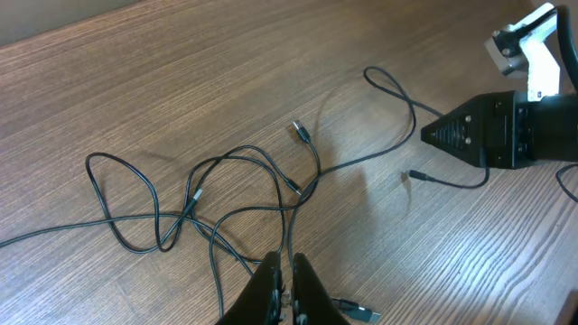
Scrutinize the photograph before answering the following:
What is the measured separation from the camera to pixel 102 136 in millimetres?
323

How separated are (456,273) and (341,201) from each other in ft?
0.645

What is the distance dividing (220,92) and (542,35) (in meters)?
0.335

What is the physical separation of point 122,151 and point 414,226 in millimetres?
386

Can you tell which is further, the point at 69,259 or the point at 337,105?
the point at 337,105

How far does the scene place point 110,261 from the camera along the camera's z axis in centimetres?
29.3

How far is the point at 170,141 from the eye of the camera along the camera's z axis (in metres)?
0.344

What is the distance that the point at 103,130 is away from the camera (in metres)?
0.325

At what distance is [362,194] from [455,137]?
0.143 m

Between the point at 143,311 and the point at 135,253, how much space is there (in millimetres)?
58

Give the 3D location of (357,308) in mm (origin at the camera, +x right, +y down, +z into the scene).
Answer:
(81, 173, 347)

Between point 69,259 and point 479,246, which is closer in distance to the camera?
point 69,259

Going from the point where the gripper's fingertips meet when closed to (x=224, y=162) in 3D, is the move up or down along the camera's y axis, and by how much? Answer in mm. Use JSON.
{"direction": "up", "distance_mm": 34}

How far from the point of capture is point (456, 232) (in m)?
0.428

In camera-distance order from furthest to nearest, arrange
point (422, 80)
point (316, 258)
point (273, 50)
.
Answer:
point (422, 80) → point (273, 50) → point (316, 258)

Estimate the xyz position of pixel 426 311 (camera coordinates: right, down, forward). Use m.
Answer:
(0.179, 0.193, 0.378)

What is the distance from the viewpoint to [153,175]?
32.8 centimetres

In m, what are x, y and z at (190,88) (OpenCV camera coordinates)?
(-0.126, -0.095, 0.370)

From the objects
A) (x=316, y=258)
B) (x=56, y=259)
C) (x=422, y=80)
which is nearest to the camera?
(x=56, y=259)

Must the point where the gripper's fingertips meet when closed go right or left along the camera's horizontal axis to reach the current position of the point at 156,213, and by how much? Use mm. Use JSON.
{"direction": "left", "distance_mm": 143}

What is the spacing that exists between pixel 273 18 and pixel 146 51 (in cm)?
18.8

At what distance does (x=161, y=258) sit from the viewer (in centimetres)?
30.7

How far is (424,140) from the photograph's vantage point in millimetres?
332

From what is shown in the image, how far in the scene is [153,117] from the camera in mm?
346

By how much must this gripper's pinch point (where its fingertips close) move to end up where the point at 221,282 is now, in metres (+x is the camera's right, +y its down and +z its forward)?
(-0.073, 0.096, 0.222)

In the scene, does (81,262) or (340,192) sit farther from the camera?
(340,192)

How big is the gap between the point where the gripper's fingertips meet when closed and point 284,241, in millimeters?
256
